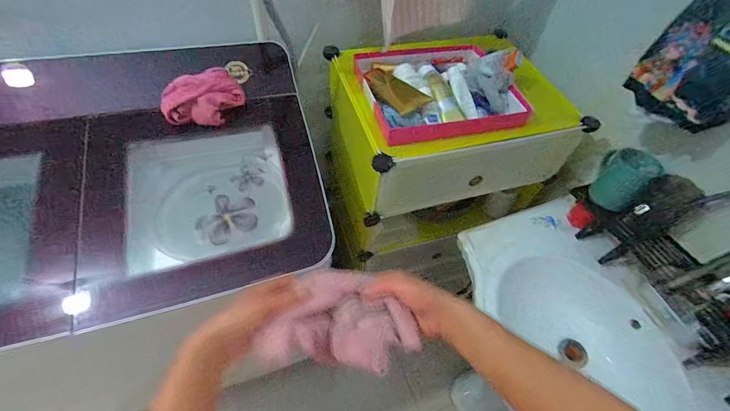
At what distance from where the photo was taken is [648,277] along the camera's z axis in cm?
69.6

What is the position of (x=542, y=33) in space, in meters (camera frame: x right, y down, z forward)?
(0.456, -0.441, 0.887)

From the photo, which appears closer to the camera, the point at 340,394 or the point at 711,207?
the point at 711,207

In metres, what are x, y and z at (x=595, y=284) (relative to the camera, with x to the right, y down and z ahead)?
(0.493, 0.170, 0.740)

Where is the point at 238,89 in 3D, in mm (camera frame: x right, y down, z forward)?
(-240, -221, 659)

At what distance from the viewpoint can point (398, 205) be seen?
1.00 meters

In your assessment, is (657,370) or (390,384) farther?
(390,384)

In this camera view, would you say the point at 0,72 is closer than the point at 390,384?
Yes

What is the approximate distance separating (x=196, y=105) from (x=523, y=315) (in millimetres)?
841

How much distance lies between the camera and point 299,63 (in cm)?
80.5

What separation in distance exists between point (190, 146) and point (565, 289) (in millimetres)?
864

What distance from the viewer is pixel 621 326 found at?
0.71m

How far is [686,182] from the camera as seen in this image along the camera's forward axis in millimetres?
648

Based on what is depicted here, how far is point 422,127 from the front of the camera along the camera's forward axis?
64.6 cm

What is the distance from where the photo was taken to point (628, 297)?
70.5 centimetres

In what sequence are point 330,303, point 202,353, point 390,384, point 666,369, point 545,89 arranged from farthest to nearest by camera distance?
point 390,384
point 545,89
point 666,369
point 330,303
point 202,353

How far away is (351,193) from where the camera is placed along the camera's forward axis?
93.7 centimetres

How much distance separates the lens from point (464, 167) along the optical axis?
0.92 metres

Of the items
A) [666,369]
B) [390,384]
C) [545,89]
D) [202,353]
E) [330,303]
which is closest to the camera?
[202,353]

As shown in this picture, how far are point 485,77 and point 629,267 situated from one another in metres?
0.50

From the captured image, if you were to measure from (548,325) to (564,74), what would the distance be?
612mm

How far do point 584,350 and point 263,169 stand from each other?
786 millimetres
